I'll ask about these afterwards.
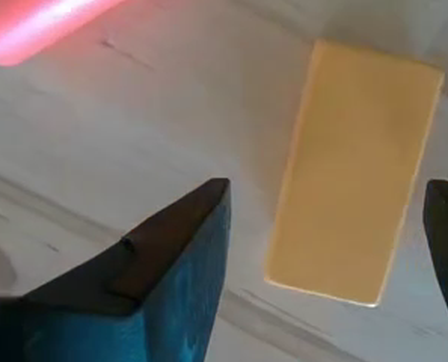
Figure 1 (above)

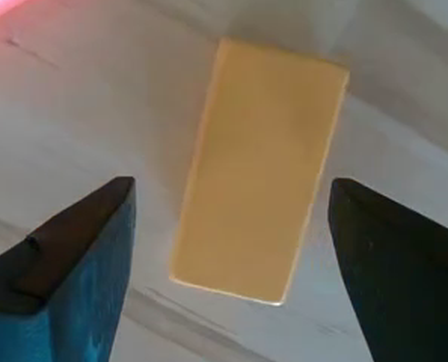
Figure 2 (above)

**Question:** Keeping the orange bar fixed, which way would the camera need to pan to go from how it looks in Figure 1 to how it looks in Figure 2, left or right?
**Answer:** right

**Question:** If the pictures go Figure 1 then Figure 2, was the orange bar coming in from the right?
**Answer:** yes

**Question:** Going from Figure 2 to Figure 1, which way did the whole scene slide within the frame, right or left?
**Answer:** right

